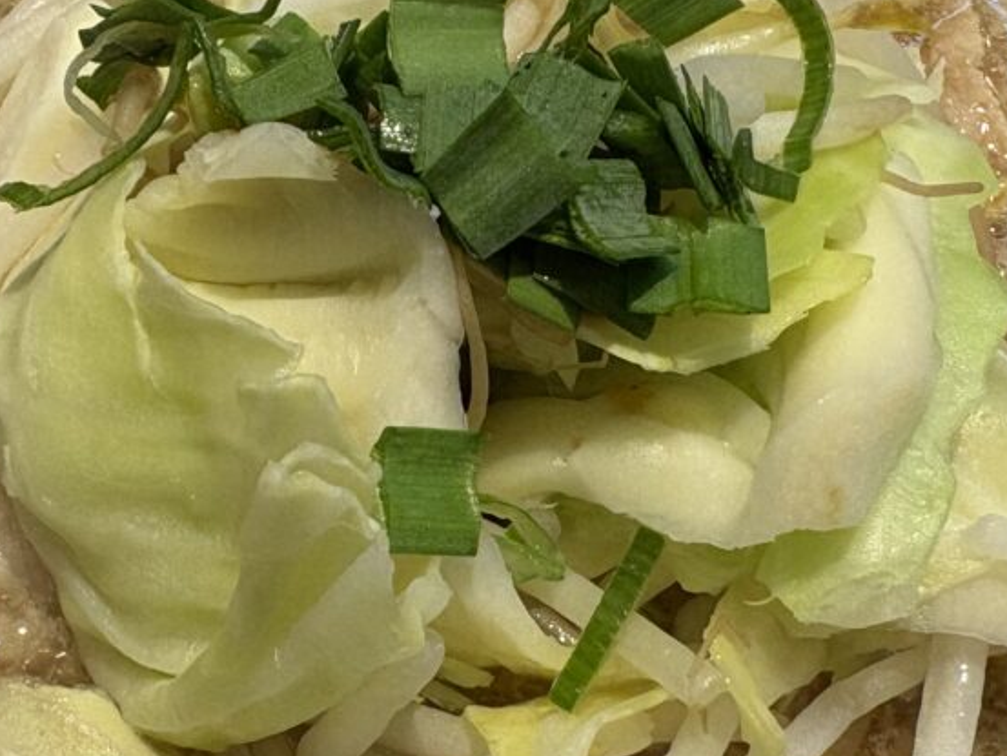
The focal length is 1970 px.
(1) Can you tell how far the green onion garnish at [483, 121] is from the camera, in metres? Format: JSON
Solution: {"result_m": 0.177}
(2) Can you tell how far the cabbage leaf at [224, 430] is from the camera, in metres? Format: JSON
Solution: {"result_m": 0.179}
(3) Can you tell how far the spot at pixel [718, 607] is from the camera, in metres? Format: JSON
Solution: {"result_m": 0.194}
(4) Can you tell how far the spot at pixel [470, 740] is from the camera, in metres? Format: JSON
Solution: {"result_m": 0.192}
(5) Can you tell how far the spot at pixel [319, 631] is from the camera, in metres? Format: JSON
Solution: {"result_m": 0.175}
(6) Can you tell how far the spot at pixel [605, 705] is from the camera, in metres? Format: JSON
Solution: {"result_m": 0.190}
